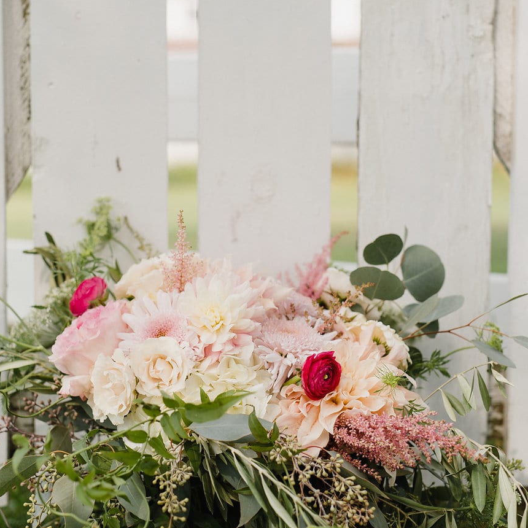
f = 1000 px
<question>What would you say the width of the pink astilbe plume at (396, 440) is? (Unit: millimeters) No need to be exact. Spell it out.</question>
<answer>Forty-nine millimetres.</answer>
<question>How far is the pink astilbe plume at (396, 440) from where the picture was taken? (Unit: millimeters) No need to be exact. Spell it out.</question>
<answer>Nine hundred thirteen millimetres.</answer>
<question>What's the physical length of the pink astilbe plume at (396, 440)? (Unit: millimeters) No need to be exact. Spell it out.</question>
<answer>One hundred nineteen millimetres.</answer>
